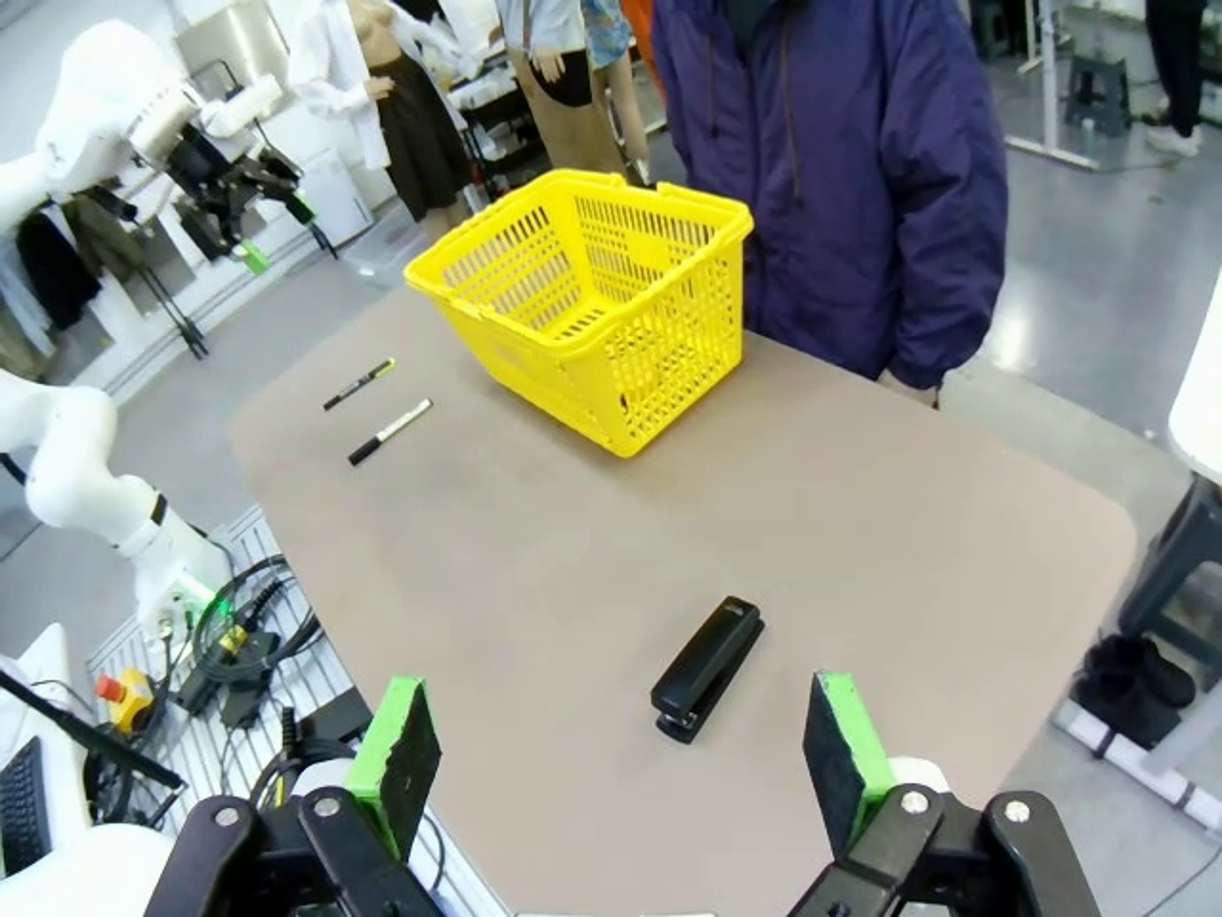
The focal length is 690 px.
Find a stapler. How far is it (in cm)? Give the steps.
Location: (707, 669)
Edge pixels: (662, 730), (745, 599)
Size in the image = sqrt((745 - 662)^2 + (730 - 599)^2) = 155 px
Real size ≈ 12.2 cm
Depth = focal length * real size / size in the image = 690 * 12.2 / 155 = 54.3 cm
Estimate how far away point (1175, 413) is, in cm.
55.3
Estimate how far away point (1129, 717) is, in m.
1.037
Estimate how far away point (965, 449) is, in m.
0.604
